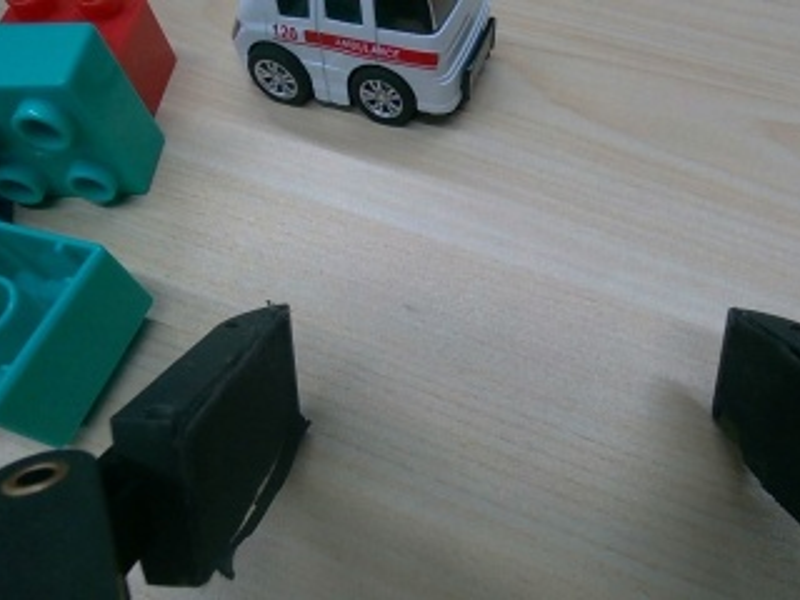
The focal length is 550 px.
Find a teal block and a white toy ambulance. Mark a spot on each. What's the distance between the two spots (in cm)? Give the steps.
Teal block: pixel (38, 303), depth ≈ 9.3 cm
White toy ambulance: pixel (381, 56), depth ≈ 12.5 cm
Offset across the image ≈ 7.9 cm
Depth offset = 12.5 − 9.3 = 3.2 cm
Total distance = √(offset across the image² + depth offset²) = √(7.9² + 3.2²) = 8.5 cm
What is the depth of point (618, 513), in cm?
9.4
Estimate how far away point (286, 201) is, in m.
0.13
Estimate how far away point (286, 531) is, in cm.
9.3
